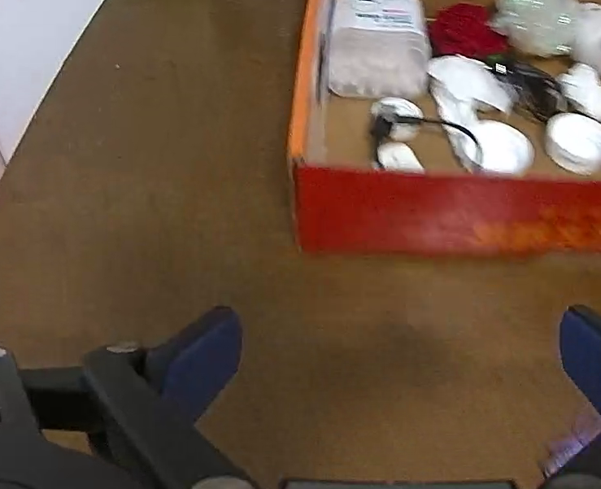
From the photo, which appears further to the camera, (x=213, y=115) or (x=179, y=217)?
(x=213, y=115)

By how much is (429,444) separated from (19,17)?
72.9cm

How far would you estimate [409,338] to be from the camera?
0.952ft

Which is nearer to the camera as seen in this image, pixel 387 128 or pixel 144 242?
pixel 144 242

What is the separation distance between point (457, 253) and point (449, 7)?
200 mm

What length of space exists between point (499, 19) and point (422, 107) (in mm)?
93

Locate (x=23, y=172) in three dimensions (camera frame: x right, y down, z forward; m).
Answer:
(-0.182, -0.041, 0.366)

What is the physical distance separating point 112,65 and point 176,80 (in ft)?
0.195

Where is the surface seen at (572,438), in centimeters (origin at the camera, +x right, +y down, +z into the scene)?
(12.0, 9.2, 24.8)

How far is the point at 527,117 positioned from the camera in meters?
0.377

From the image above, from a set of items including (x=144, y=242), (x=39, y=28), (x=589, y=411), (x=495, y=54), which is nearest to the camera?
(x=589, y=411)

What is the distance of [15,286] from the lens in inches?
12.41

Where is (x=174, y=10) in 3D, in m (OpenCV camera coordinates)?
(-0.111, -0.191, 0.474)

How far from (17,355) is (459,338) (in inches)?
8.92

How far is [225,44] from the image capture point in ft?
1.445

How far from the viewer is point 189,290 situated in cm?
31.2

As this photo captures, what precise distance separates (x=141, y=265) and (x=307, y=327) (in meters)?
0.097

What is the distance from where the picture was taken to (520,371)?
0.276 m

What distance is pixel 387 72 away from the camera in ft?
1.234

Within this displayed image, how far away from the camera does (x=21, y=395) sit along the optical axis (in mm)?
84

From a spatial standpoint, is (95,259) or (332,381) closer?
(332,381)

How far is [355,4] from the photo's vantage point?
39.1cm

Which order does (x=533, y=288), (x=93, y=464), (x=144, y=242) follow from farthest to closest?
(x=144, y=242) → (x=533, y=288) → (x=93, y=464)
